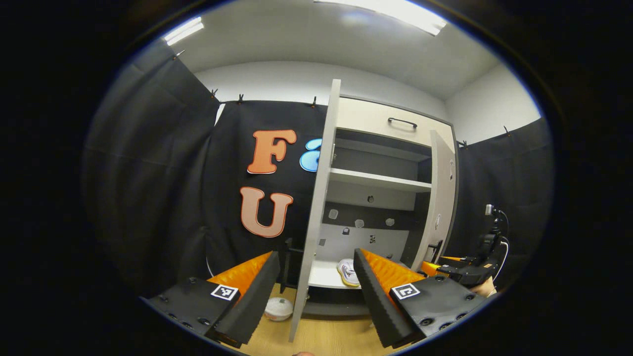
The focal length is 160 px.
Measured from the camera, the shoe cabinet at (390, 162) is 72.8 cm away.
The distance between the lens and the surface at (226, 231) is 82.0 cm.
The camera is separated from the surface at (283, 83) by 148.8 cm.
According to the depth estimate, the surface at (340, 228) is 71.8 cm from the camera.
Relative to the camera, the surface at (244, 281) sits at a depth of 8.2 cm.
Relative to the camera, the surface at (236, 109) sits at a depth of 91.0 cm.
